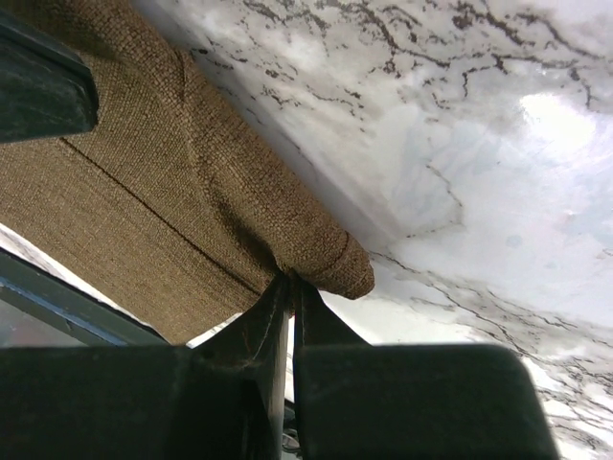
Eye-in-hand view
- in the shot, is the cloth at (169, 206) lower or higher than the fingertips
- In the shot, the cloth at (169, 206) appears higher than the fingertips.
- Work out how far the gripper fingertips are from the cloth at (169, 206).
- The cloth is 5.5 centimeters away.
